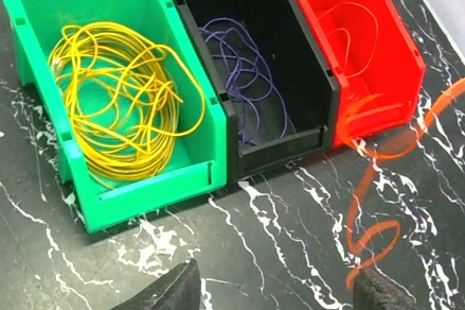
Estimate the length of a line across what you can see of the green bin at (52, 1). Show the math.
Real size: about 12.2 cm
Opposite edges: (46, 109), (193, 49)
Size in pixels = sqrt((193 - 46)^2 + (109 - 49)^2) = 159 px
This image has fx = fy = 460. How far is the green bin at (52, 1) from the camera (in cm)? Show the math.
Distance = focal length * real size / size in pixels = 460 * 12.2 / 159 = 35.3 cm
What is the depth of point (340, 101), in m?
0.429
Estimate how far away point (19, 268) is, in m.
0.341
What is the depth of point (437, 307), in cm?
49.8
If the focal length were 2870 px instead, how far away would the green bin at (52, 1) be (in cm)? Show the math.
Distance = focal length * real size / size in pixels = 2870 * 12.2 / 159 = 220.2 cm
